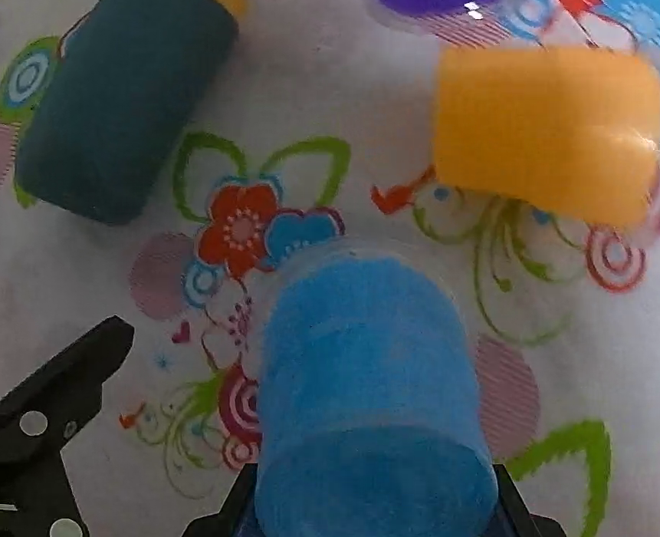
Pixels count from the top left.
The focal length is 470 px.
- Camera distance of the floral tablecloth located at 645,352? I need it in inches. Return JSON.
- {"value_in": 6}
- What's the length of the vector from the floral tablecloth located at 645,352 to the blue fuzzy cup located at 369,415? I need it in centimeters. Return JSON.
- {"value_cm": 15}
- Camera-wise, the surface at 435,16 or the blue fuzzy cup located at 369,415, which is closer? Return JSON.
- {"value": "blue fuzzy cup located at 369,415"}
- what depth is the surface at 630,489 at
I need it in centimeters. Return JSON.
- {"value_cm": 16}
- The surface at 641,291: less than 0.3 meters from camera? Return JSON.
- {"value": true}
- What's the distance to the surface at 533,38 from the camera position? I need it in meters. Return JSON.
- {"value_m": 0.19}
